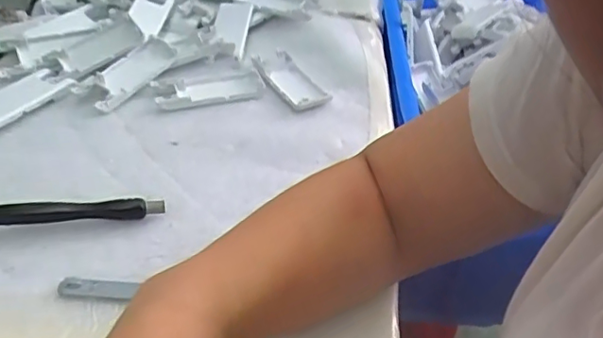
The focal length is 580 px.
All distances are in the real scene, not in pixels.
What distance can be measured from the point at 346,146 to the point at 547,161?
9.38 inches

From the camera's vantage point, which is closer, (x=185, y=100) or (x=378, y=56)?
(x=185, y=100)

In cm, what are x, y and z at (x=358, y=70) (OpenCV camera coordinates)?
(6.0, -10.3, 60.7)

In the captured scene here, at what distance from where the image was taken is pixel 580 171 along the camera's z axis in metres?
0.287

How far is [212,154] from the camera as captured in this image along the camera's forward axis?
503mm

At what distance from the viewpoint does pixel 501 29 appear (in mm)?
716

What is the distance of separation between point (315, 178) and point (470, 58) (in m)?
0.410

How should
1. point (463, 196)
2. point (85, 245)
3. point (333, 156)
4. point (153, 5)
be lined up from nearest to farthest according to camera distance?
point (463, 196)
point (85, 245)
point (333, 156)
point (153, 5)

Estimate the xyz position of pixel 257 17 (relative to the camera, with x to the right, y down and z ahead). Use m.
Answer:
(-0.050, -0.174, 0.667)

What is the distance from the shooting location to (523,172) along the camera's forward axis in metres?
0.298

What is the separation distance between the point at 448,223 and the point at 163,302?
18.6 centimetres

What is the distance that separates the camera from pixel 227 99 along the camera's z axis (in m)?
0.556

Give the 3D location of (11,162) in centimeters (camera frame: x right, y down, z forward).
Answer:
(-23.4, -0.5, 46.9)

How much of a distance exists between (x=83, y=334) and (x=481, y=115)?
26.9 centimetres

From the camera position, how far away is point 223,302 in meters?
0.267

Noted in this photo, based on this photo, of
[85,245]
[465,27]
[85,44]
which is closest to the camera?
[85,245]

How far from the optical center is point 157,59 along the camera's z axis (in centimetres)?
57.9

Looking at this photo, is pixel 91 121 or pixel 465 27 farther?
pixel 465 27

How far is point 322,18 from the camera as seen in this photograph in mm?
665

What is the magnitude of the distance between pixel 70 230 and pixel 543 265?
12.17 inches

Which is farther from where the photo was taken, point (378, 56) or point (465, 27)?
point (465, 27)

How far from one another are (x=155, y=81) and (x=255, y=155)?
0.135 metres

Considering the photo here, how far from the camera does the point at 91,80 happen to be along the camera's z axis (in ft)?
1.801
